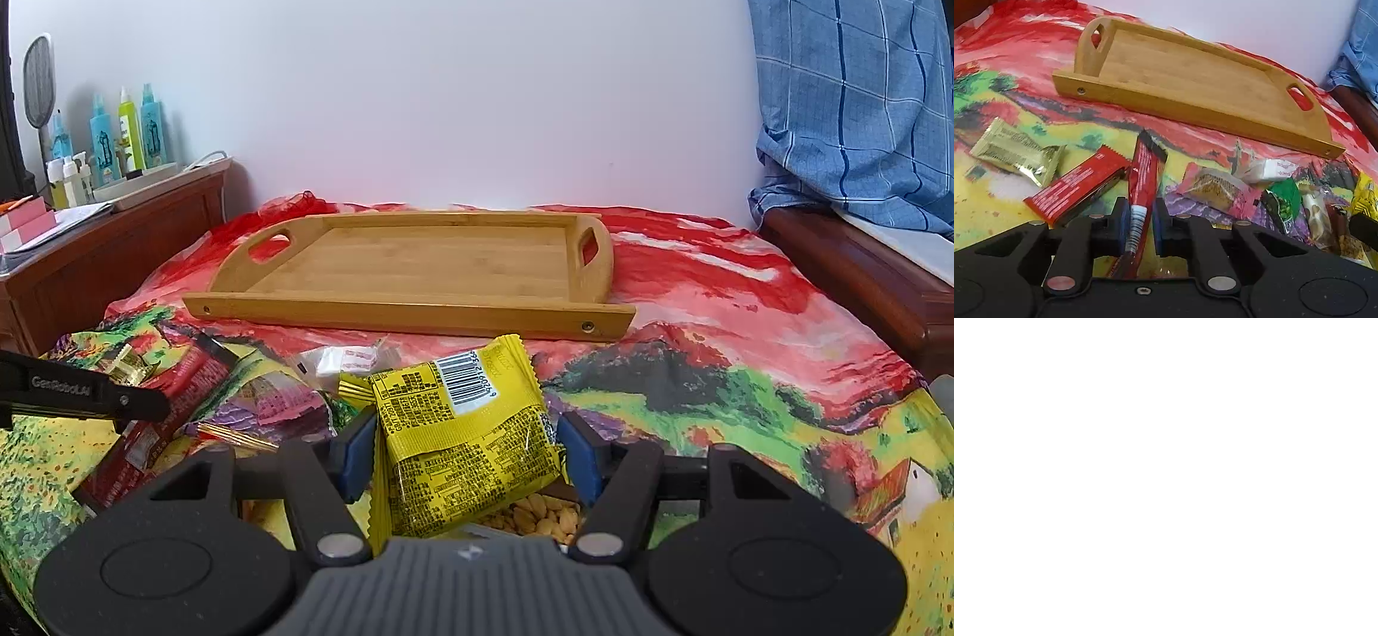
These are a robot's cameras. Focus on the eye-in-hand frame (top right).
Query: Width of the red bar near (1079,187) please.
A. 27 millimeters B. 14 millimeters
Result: A
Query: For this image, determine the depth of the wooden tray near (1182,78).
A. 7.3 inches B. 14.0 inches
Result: B
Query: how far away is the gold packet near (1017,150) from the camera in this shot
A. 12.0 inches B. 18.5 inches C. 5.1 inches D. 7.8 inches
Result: D
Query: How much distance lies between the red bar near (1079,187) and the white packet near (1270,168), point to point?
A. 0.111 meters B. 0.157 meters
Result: B
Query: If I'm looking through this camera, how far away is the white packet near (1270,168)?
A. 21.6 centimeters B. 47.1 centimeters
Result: A
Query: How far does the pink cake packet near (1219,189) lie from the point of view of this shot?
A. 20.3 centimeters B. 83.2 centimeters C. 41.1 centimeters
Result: A
